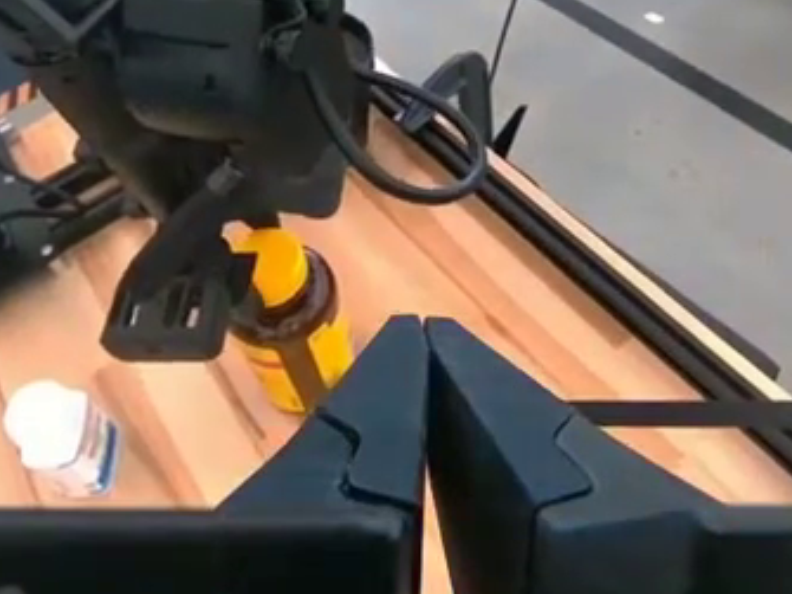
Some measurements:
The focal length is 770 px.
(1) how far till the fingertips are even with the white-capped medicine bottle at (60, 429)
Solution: 29.2cm forward.
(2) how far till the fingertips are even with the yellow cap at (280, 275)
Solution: 29.3cm forward.
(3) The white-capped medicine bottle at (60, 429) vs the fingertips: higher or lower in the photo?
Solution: The white-capped medicine bottle at (60, 429) is lower in the photo.
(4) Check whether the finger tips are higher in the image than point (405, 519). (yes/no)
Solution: Yes.
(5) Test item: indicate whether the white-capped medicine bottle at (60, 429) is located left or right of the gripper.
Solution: Left, no doubt.
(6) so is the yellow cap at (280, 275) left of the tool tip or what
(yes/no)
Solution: yes
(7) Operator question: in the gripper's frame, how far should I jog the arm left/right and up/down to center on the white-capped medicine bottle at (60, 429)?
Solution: It's 18.8cm left and 22.9cm down in the gripper's frame.
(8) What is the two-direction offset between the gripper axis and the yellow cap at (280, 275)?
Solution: Aligning the claw with the yellow cap at (280, 275) in gripper coordinates takes 5.2cm left and 12.8cm down.
